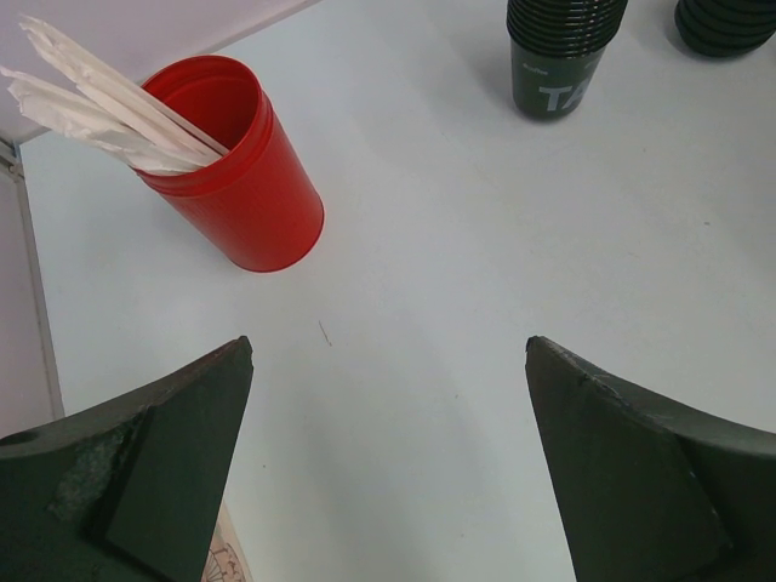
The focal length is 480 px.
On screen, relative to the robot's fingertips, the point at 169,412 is lower.
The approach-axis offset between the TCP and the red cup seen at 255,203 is 19.2 centimeters.
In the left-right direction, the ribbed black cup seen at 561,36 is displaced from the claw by 13.0 centimeters to the right.
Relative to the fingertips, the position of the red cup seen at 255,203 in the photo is higher.
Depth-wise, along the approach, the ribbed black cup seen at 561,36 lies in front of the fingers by 29.1 centimeters.
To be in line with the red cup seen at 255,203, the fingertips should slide 9.8 centimeters to the left.
